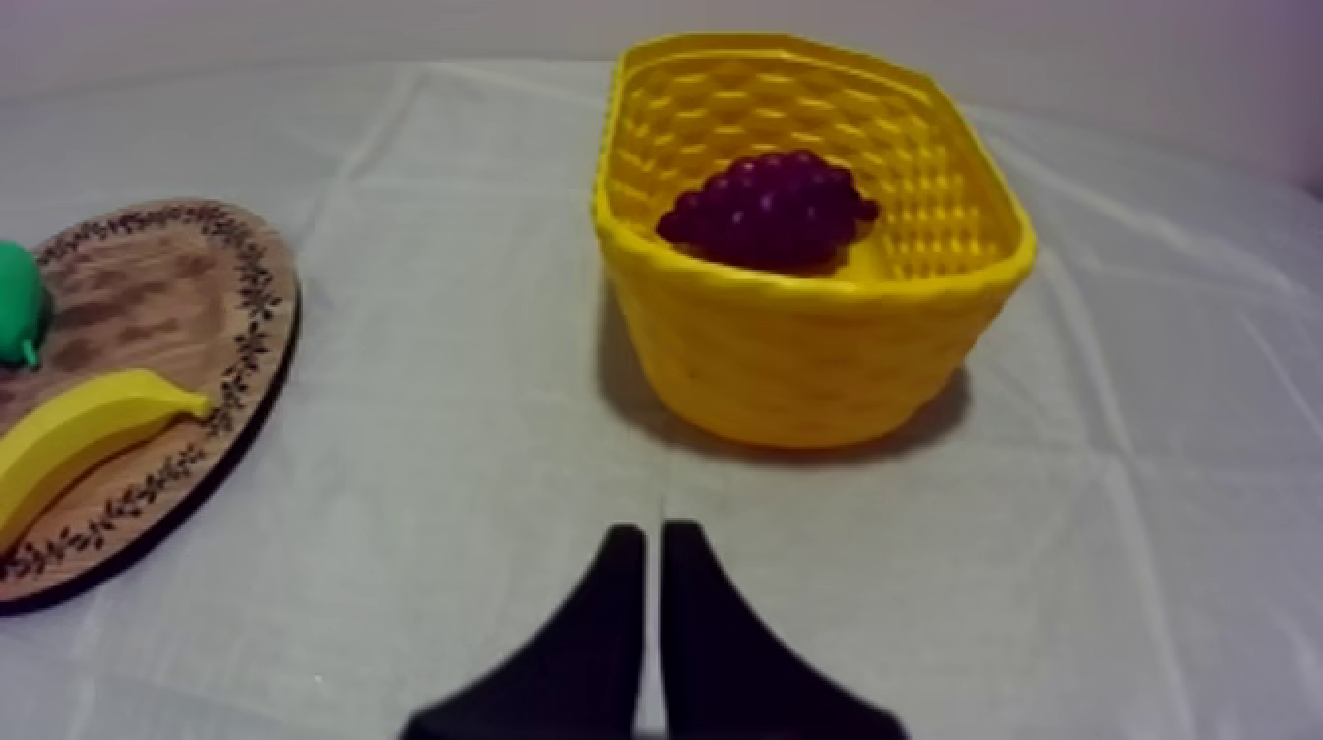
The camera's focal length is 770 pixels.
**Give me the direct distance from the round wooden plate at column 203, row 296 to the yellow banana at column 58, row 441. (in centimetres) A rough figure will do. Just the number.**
13

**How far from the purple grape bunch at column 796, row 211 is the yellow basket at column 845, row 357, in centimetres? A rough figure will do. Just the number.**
13

